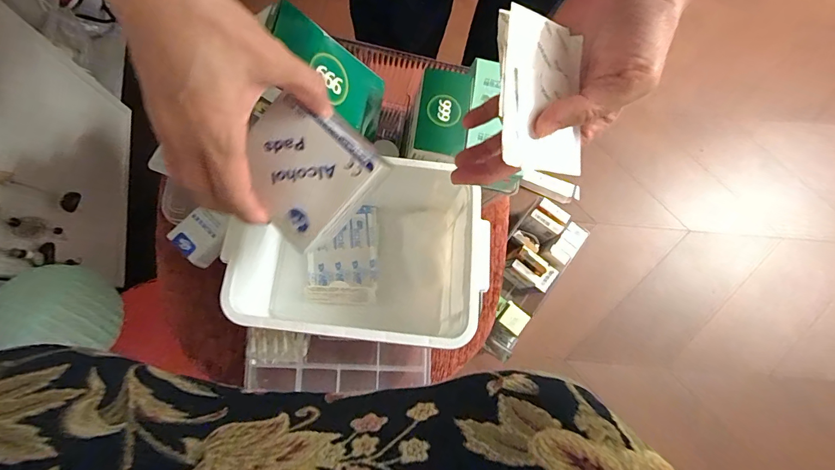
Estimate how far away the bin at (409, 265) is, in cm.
39.5
